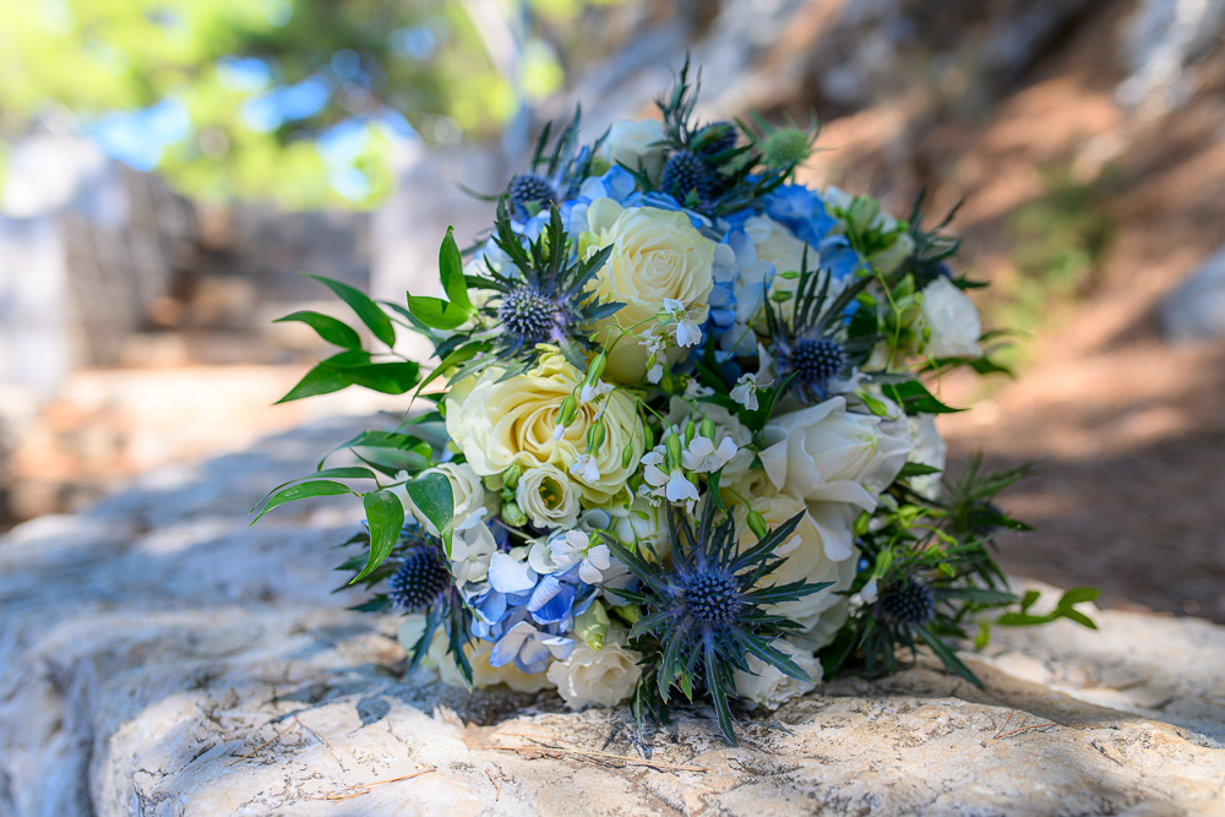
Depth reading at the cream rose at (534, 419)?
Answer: Maybe 31.3 cm.
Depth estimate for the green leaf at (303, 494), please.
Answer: 28.2 cm, roughly.
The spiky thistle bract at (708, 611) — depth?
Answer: Roughly 29.5 cm.
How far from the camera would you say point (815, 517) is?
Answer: Around 34.0 cm.
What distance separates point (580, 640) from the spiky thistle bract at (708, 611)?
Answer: Around 5.6 cm.
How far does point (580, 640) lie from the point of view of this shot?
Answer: I'd estimate 32.0 cm.
